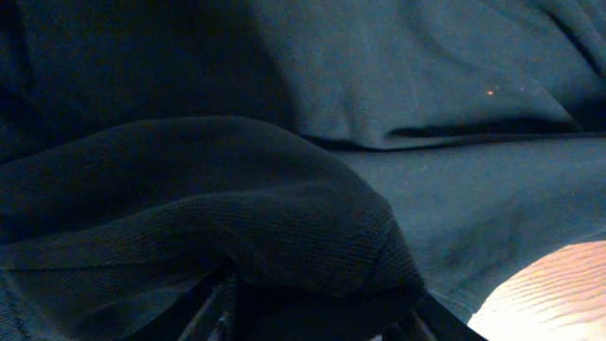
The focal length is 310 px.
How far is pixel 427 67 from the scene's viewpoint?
0.186 meters

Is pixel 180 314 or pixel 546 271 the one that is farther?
pixel 546 271

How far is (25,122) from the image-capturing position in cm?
11.1

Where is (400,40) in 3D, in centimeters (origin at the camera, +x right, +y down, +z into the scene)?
(5.5, -7.6, 17.7)

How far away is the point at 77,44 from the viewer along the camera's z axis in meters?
0.116

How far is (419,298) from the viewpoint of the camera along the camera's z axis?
70 millimetres

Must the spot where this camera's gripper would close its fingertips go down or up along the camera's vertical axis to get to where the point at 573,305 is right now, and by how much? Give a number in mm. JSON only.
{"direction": "down", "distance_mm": 81}

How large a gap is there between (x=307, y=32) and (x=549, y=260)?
0.258 meters

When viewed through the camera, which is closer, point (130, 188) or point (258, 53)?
point (130, 188)

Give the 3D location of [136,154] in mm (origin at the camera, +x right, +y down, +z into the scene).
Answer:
(-67, -7, 121)

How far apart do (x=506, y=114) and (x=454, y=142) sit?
1.92 inches

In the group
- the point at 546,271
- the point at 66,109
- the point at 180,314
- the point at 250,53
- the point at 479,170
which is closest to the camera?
the point at 180,314

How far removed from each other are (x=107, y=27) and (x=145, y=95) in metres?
0.028

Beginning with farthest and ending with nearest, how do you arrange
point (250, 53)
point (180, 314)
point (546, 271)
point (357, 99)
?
point (546, 271)
point (357, 99)
point (250, 53)
point (180, 314)

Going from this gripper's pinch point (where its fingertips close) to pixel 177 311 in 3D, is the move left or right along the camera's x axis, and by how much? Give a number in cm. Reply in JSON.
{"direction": "left", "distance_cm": 2.6}

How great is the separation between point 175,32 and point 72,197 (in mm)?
78

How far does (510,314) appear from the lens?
0.741 ft

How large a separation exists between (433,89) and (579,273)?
22.5 cm

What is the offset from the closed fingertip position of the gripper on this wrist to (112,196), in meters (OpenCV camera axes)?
(-0.075, -0.024, 0.025)

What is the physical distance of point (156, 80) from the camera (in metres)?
0.128

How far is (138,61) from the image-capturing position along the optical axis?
125 mm

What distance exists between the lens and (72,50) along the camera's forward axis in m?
0.116

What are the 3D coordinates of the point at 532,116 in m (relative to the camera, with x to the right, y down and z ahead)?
(0.163, -0.040, 0.219)

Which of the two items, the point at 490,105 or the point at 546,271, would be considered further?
the point at 546,271

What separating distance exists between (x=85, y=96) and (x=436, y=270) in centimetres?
20.2

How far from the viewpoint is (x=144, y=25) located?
0.409 feet

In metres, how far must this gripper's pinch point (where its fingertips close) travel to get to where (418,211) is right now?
0.113
